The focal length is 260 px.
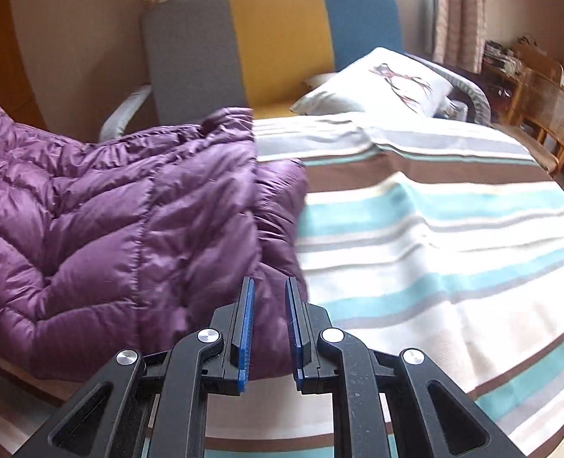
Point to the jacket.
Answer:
[76,212]

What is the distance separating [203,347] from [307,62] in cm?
112.5

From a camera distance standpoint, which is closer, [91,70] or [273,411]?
[273,411]

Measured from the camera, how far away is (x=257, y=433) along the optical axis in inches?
4.46

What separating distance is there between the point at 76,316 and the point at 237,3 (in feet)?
3.72

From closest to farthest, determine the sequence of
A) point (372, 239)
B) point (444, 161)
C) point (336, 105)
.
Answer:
point (372, 239), point (444, 161), point (336, 105)

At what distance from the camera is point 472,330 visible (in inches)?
5.59

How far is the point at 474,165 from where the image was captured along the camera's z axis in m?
0.29

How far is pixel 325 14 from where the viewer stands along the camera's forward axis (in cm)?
82.2

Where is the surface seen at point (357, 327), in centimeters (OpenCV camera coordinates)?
(5.2, 6.8, 16.7)

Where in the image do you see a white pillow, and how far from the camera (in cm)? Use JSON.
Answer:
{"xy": [380, 84], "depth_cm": 64.3}

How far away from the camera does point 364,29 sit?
88.6 centimetres

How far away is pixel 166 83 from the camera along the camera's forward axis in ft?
2.83

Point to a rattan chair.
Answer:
(547,114)

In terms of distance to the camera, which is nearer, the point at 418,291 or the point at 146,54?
the point at 418,291

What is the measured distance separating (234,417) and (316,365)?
0.09 metres

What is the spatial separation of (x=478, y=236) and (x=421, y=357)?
0.700ft

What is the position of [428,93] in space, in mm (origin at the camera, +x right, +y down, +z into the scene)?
(483, -430, 669)

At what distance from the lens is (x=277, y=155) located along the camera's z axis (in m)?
0.33

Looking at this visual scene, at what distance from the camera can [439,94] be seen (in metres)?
0.70

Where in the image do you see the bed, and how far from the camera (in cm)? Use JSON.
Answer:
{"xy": [440, 255], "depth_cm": 19.2}
